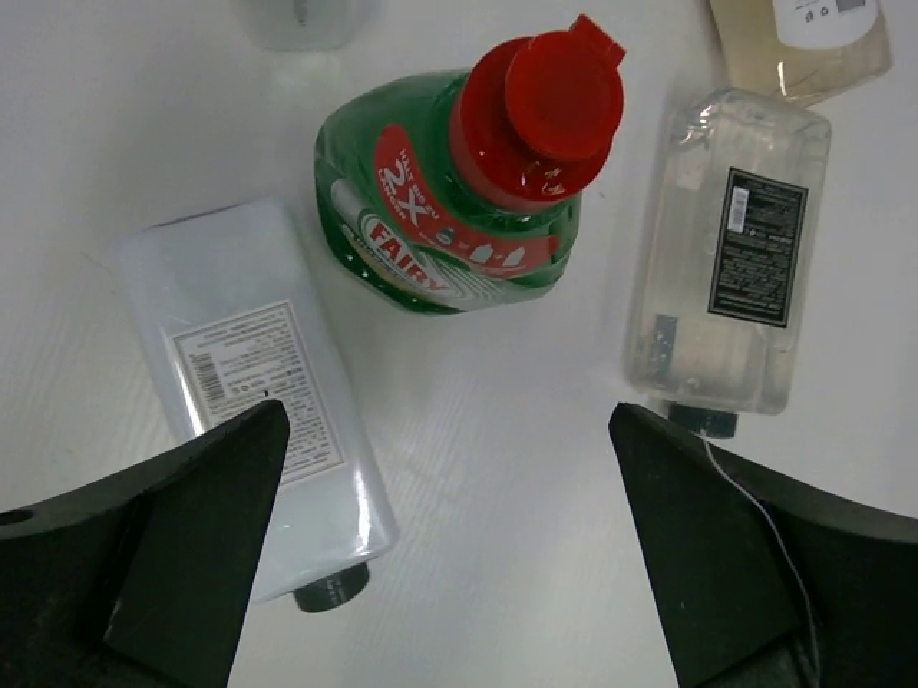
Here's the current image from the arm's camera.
fingers to the green bottle at (453, 175) forward along the tool axis	1.6cm
